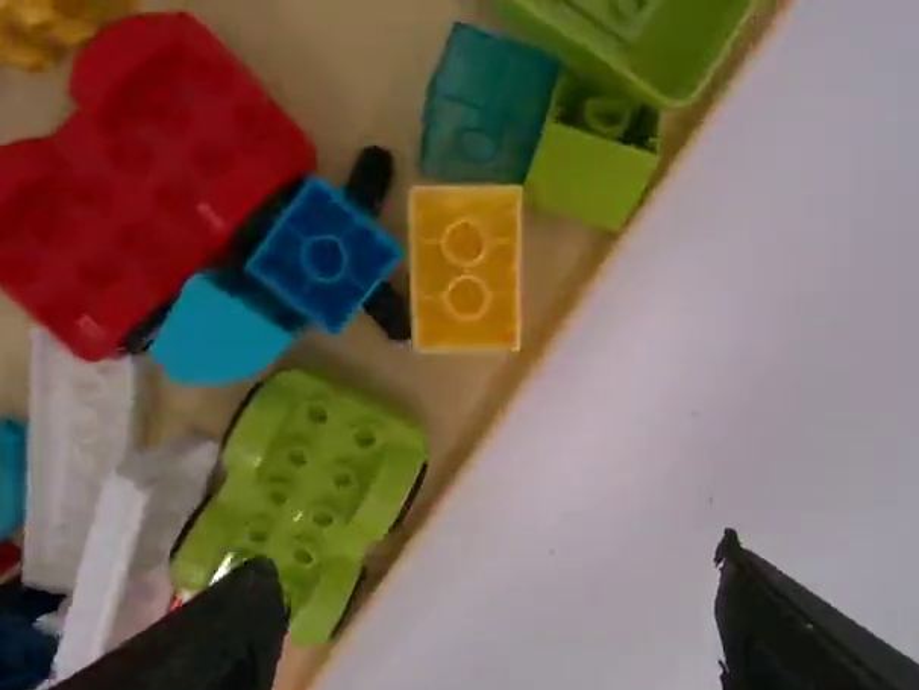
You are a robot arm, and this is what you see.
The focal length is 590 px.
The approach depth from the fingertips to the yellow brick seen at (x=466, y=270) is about 0.100 m.
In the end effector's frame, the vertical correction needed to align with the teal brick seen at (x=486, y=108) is 0.065 m up.
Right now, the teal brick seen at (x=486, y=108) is 0.132 m from the gripper tips.
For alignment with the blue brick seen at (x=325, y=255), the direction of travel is left.
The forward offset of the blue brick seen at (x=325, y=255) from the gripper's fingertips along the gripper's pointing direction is 0.097 m.
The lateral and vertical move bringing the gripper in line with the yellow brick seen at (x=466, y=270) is 0.010 m to the left and 0.022 m up.
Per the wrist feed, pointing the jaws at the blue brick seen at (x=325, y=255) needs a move up.
